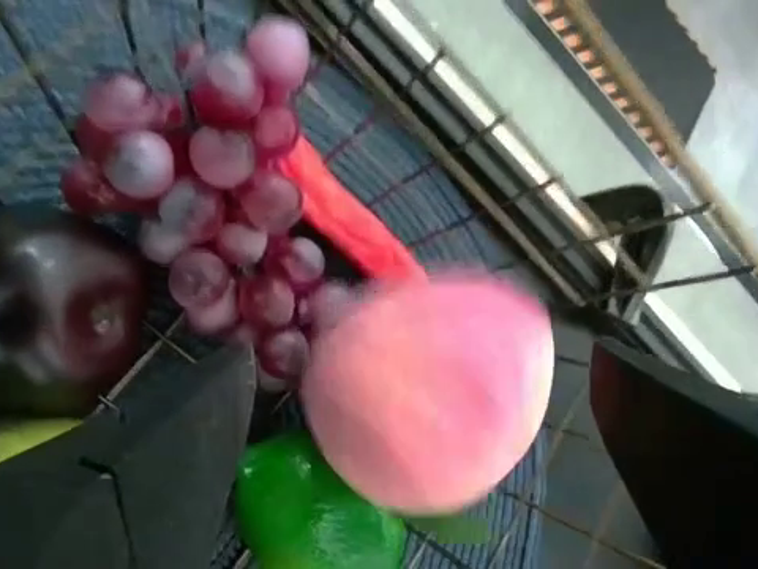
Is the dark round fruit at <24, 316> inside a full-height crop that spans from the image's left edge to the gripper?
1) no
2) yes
2

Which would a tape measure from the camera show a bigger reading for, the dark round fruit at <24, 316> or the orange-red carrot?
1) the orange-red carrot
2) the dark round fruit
1

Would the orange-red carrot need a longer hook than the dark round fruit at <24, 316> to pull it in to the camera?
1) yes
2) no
1

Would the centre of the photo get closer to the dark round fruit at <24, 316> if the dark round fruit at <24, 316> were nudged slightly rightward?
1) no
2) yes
2

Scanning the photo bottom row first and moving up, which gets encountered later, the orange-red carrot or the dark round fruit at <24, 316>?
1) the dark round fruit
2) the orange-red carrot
2

